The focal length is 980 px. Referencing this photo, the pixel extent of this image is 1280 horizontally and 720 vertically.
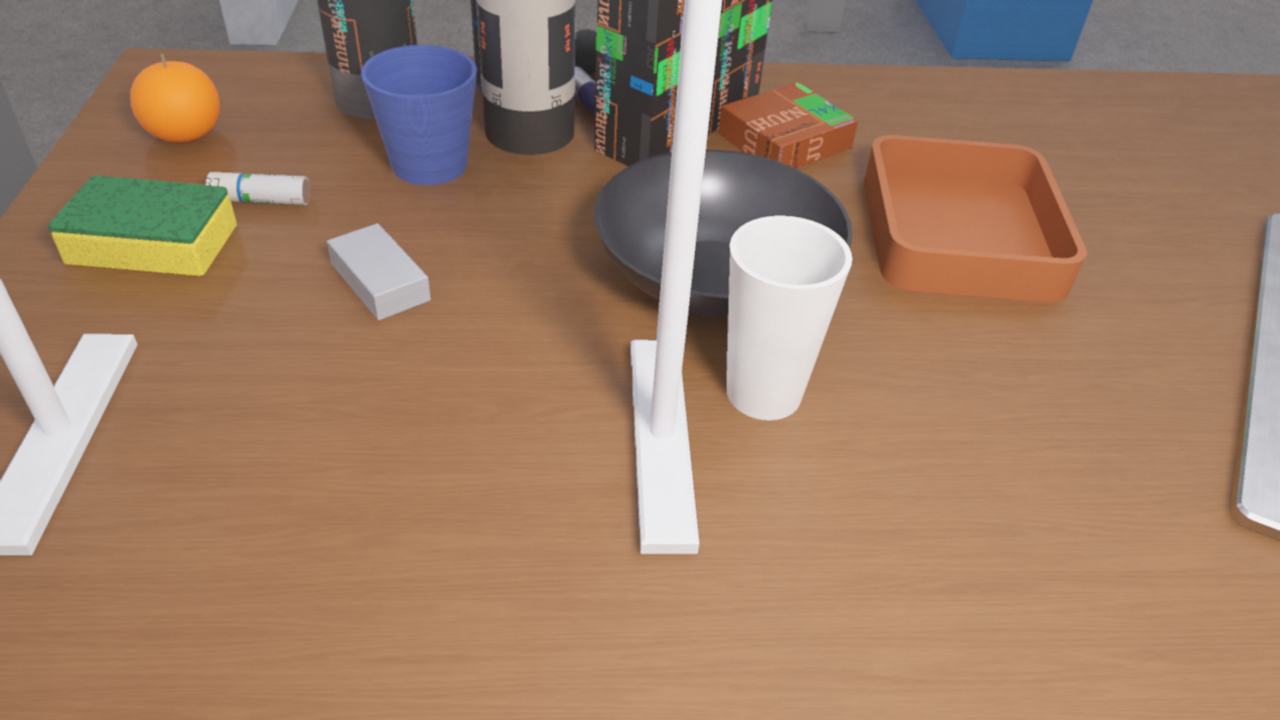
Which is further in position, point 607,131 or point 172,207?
point 607,131

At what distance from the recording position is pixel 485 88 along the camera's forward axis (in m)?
0.790

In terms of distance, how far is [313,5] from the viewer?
245.1cm

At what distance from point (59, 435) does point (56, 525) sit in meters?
0.056

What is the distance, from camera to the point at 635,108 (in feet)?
2.510

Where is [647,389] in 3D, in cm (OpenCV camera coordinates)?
(0.5, 1.8, 59.7)

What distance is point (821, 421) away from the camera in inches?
23.67

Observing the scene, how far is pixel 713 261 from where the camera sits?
70.9 centimetres

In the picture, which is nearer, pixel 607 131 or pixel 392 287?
pixel 392 287

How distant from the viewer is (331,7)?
778 mm

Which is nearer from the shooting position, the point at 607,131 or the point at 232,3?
the point at 607,131

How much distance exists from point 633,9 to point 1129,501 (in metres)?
0.466

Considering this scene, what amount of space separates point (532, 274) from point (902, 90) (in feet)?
1.455

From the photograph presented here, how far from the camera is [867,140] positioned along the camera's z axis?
0.855 metres

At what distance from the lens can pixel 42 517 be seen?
51.0 centimetres

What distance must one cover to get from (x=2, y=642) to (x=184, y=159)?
43.2 centimetres

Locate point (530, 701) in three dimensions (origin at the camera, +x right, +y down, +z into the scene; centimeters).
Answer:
(-5.1, 15.9, 45.8)
